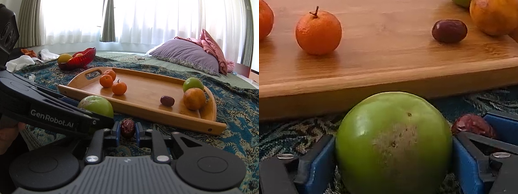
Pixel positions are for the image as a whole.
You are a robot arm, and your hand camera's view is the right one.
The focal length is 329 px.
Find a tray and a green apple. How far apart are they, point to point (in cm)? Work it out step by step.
Tray: pixel (354, 88), depth ≈ 19.2 cm
Green apple: pixel (394, 150), depth ≈ 12.5 cm
Gap across the image ≈ 3.1 cm
Depth gap = 19.2 - 12.5 = 6.7 cm
Total distance = √(gap across the image² + depth gap²) = √(3.1² + 6.7²) = 7.4 cm
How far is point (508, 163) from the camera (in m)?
0.096
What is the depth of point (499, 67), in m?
0.234
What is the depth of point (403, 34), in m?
0.287
